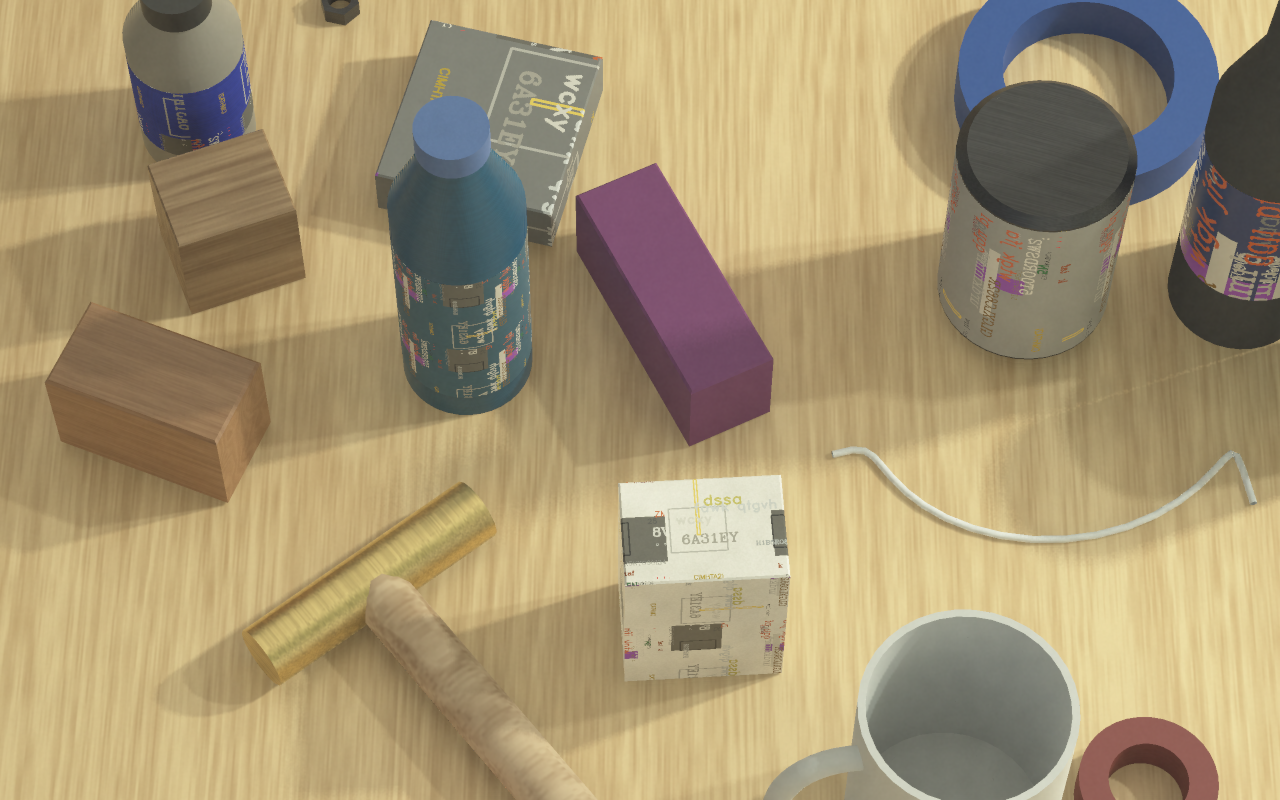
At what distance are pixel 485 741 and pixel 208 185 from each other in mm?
272

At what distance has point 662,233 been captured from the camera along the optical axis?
1521 millimetres

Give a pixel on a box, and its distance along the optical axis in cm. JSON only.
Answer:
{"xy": [702, 577], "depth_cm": 139.3}

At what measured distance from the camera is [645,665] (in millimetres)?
1455

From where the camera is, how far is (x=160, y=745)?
145.2 centimetres

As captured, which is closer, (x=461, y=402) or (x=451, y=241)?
(x=451, y=241)

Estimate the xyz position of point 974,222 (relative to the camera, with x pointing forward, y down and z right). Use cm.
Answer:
(147.2, -7.3, 13.7)

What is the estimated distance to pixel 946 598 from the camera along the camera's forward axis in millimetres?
1487

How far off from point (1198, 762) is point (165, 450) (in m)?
0.44

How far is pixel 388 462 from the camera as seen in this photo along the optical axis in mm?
1518

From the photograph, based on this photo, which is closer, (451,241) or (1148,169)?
(451,241)

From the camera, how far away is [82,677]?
4.813 ft

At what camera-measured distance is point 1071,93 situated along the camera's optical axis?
1.48 metres

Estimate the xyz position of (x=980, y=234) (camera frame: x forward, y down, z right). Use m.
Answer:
(1.474, -0.068, 0.140)

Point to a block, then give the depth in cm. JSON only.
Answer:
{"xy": [227, 221], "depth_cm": 151.1}

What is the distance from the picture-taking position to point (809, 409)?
60.29 inches

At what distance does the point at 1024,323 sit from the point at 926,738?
18.6cm

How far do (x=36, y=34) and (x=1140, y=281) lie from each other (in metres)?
0.51
